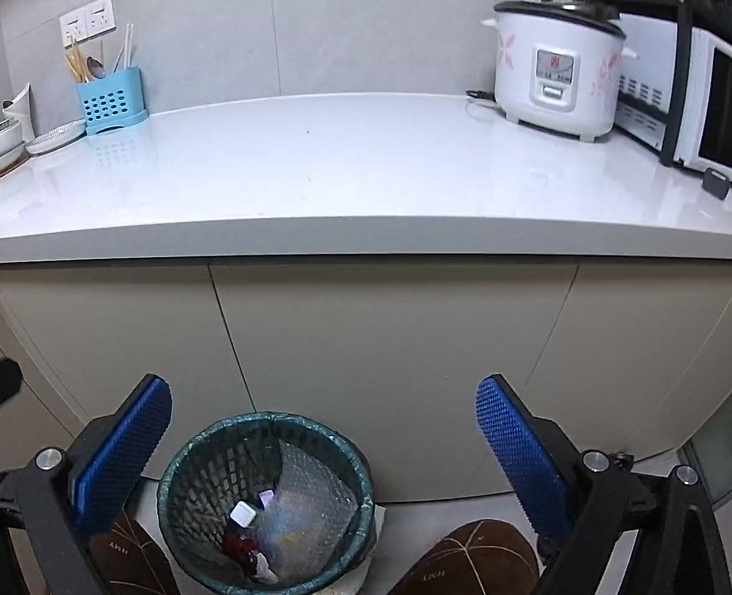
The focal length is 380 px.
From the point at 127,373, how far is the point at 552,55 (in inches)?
31.22

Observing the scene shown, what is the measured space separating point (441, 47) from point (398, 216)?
1.889 ft

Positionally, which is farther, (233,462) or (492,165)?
(233,462)

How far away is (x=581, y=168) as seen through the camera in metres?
0.416

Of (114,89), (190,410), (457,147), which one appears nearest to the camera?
(457,147)

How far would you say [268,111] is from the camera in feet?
2.017

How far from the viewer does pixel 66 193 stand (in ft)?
1.255

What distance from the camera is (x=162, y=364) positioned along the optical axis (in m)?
0.463

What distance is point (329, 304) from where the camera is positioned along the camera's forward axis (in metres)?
0.388

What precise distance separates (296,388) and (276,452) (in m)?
0.153

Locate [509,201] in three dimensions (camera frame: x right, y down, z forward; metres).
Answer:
(0.136, -0.088, 0.331)

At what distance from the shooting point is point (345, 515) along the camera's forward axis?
459 mm

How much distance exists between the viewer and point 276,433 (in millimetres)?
533

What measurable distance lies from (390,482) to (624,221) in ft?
2.022

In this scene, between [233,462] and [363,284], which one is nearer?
[363,284]

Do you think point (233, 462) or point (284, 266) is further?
point (233, 462)

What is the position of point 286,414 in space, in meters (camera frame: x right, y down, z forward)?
(-0.111, 0.169, 0.523)

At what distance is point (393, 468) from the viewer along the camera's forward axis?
648 mm

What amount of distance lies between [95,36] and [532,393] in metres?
1.132

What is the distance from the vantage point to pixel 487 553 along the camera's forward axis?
13.95 inches

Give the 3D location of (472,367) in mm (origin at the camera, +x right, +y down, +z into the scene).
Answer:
(133, 87, 455)

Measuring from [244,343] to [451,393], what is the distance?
0.274 m

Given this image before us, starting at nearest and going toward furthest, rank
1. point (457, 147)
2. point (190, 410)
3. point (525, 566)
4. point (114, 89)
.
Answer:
point (525, 566) → point (457, 147) → point (190, 410) → point (114, 89)
